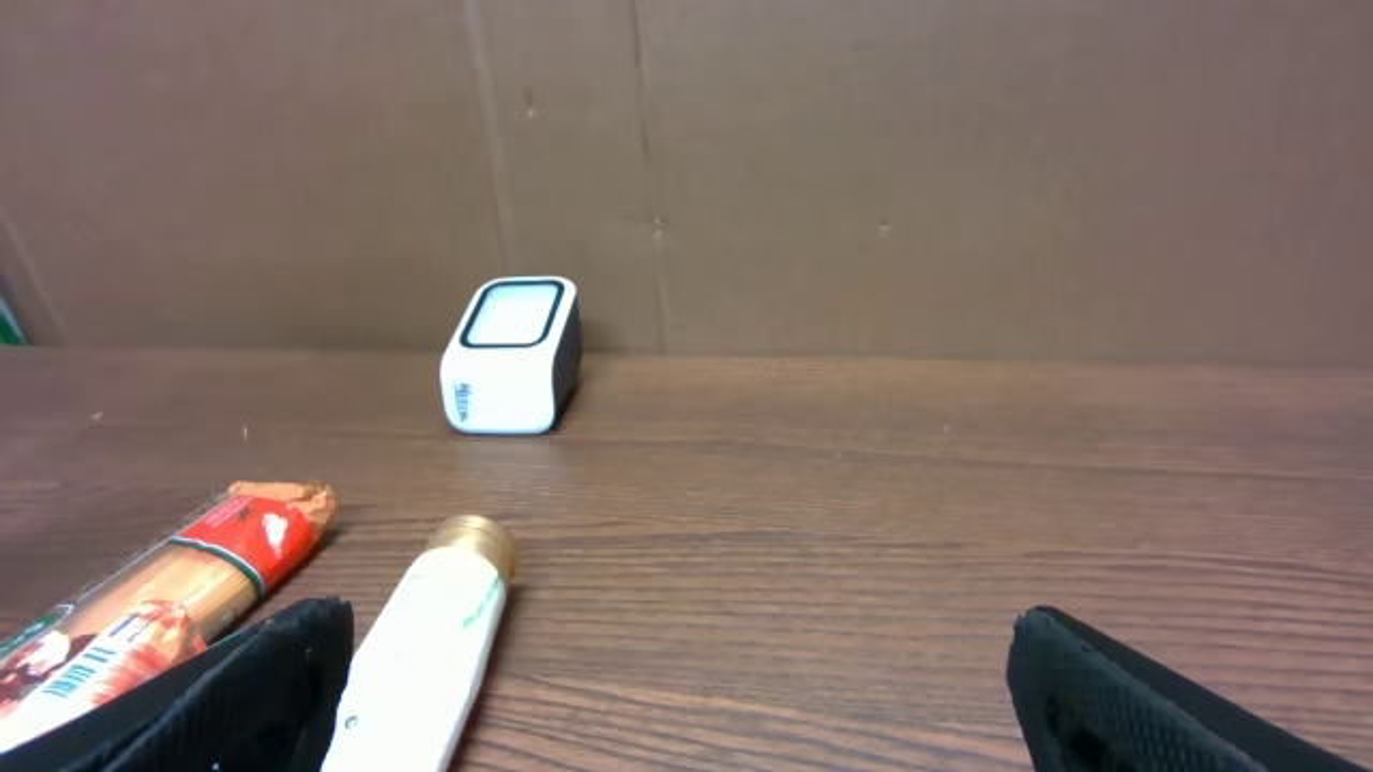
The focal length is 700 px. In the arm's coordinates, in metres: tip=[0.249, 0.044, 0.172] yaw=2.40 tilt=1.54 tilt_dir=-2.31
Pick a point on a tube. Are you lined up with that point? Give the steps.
Tube: pixel (417, 667)
Spot straight below the gripper: below the picture
Offset right in the picture ≈ -0.122 m
Offset up in the picture ≈ 0.136 m
Picture right, in the arm's axes = (cos(yaw), sin(yaw)) = (cos(2.40), sin(2.40)) = (-0.737, 0.675)
Picture up, in the arm's axes = (-sin(yaw), cos(yaw)) = (-0.675, -0.737)
Move = offset right × picture right + offset up × picture up = -0.122 × (-0.737, 0.675) + 0.136 × (-0.675, -0.737) = (-0.002, -0.183) m
New position = tip + move = (0.249, 0.044) + (-0.002, -0.183) = (0.247, -0.139) m
Distance to move = √((-0.002)² + (-0.183)²) = 0.183 m
Lined up (within 0.02 m)? 0.183 ≥ 0.02, so no
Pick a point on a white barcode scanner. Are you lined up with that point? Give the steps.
White barcode scanner: pixel (511, 357)
Spot straight below the gripper: below the picture
Offset right in the picture ≈ -0.139 m
Offset up in the picture ≈ 0.407 m
Picture right, in the arm's axes = (cos(yaw), sin(yaw)) = (cos(2.40), sin(2.40)) = (-0.737, 0.675)
Picture up, in the arm's axes = (-sin(yaw), cos(yaw)) = (-0.675, -0.737)
Move = offset right × picture right + offset up × picture up = -0.139 × (-0.737, 0.675) + 0.407 × (-0.675, -0.737) = (-0.172, -0.394) m
New position = tip + move = (0.249, 0.044) + (-0.172, -0.394) = (0.077, -0.350) m
Distance to move = √((-0.172)² + (-0.394)²) = 0.430 m
Lined up (within 0.02 m)? 0.430 ≥ 0.02, so no
